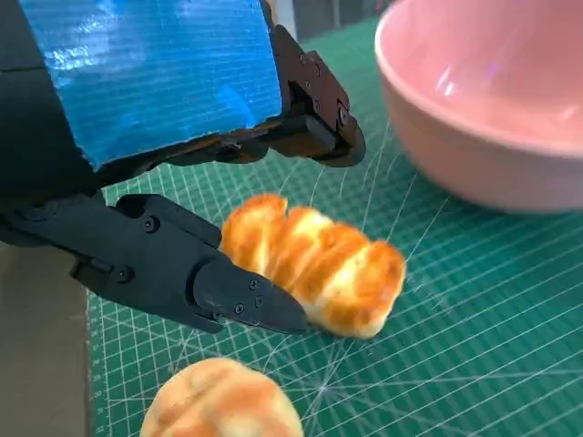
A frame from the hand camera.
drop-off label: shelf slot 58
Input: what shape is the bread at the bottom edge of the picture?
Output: it looks rounded, like a bun.
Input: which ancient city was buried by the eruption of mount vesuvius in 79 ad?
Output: pompeii
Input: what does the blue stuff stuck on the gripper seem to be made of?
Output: shiny plastic-like tape
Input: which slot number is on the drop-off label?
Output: slot 58
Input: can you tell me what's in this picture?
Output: a black gripper with a blue patch reaches over two golden-brown breads on a green gridded mat, with a pink bowl nearby.
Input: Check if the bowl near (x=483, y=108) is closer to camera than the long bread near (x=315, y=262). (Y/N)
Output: N.
